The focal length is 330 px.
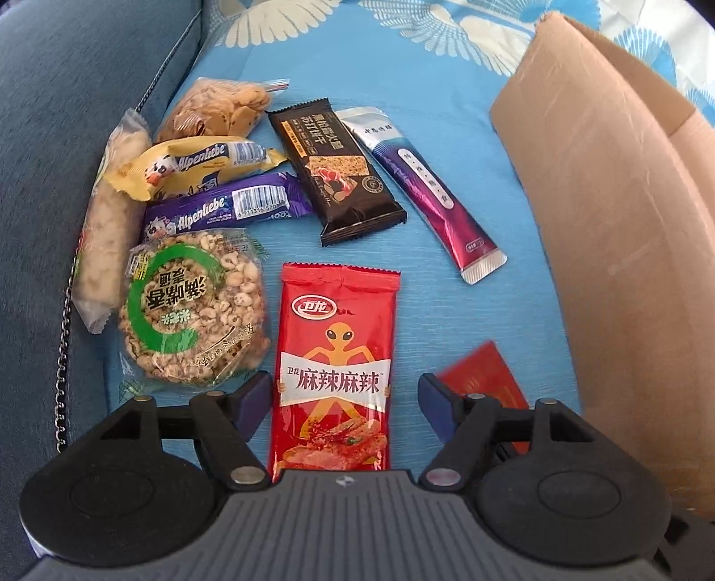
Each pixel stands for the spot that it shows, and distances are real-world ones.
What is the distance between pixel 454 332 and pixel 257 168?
0.161 metres

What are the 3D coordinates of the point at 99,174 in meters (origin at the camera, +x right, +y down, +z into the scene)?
(-0.145, -0.073, 0.143)

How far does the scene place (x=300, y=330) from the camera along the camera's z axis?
6.58 inches

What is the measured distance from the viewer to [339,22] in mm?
286

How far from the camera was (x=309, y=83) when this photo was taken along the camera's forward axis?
247 millimetres

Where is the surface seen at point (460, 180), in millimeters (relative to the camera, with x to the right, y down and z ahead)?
(83, -88, 227)

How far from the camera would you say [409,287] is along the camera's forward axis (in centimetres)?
19.4

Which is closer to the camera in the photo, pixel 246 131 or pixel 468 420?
pixel 468 420

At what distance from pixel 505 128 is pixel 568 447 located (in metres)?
0.273

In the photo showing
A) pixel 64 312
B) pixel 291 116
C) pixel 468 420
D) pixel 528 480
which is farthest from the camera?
pixel 291 116

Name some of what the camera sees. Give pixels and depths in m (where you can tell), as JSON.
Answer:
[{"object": "red spicy-strip packet", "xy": [338, 358], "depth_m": 0.164}, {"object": "yellow Alpenliebe roll", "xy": [197, 168], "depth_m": 0.167}, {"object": "blue sofa", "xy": [67, 90]}, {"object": "purple sachet", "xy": [429, 195], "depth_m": 0.204}, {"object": "long clear bag", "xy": [112, 215]}, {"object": "black bar", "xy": [340, 172], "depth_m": 0.197}]

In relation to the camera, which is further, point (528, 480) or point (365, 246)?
point (365, 246)

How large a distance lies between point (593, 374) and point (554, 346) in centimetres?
3.5

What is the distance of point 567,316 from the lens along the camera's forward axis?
0.196 metres

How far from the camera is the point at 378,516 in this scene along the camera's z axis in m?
0.049

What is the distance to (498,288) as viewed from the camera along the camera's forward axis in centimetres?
20.1

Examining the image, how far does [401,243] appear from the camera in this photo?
8.00 inches

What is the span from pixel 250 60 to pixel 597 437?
0.372 m
